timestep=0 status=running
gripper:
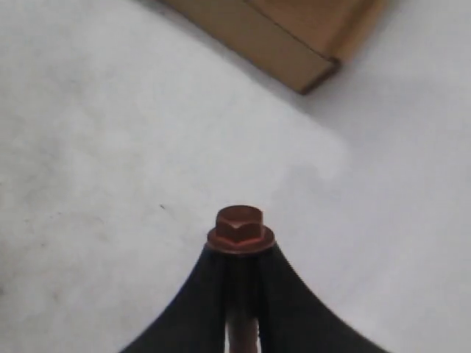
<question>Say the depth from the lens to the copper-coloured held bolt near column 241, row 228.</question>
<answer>99mm</answer>
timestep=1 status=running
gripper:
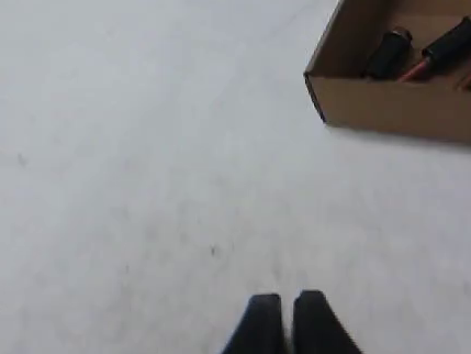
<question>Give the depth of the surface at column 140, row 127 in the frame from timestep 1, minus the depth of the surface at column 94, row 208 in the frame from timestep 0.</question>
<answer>312mm</answer>
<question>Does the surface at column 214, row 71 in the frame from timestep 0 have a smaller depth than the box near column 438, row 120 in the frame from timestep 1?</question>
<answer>Yep</answer>
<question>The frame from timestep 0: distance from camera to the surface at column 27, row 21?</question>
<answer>176mm</answer>
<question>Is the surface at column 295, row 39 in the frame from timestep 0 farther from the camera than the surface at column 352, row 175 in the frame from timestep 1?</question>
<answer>Nope</answer>
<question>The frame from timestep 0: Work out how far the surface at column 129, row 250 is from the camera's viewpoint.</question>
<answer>178mm</answer>
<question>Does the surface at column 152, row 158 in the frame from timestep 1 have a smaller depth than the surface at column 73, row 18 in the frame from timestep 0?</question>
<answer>Nope</answer>
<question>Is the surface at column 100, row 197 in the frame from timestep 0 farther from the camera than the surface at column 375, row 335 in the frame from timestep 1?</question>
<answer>Nope</answer>
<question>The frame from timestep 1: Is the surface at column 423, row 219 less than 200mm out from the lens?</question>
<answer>Nope</answer>
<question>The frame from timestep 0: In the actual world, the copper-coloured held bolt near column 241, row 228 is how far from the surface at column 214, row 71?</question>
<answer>108mm</answer>
